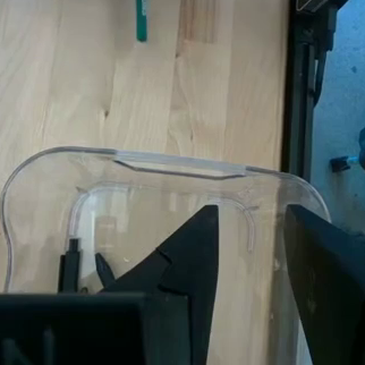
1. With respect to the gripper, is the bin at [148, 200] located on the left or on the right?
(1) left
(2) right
1
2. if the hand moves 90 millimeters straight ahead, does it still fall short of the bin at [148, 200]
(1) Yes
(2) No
1
